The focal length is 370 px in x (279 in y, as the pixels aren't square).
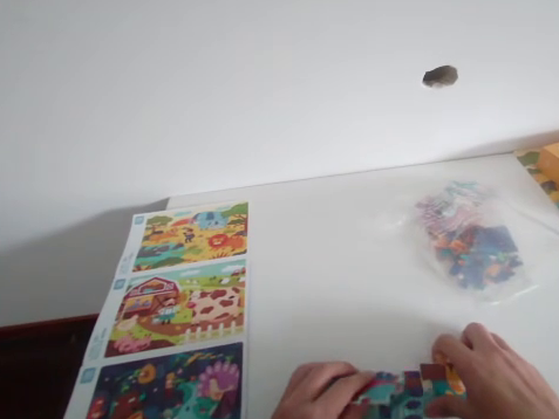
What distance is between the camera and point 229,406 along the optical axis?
43.7 centimetres

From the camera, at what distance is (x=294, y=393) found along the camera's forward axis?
0.368m

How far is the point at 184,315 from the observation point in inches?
19.94

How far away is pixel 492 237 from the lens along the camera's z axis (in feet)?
1.401

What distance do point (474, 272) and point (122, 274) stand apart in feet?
1.470

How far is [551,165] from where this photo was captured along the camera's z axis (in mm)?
448

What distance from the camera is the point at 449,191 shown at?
1.550ft

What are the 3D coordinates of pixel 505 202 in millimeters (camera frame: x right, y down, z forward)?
(304, -7, 454)

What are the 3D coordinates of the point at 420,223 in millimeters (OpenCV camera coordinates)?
(182, 25, 462)

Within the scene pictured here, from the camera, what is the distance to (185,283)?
0.535 m

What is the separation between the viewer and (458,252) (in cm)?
43.6

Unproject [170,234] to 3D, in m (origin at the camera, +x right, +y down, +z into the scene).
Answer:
(-0.149, 0.041, 0.593)

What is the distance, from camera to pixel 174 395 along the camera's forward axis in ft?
1.502
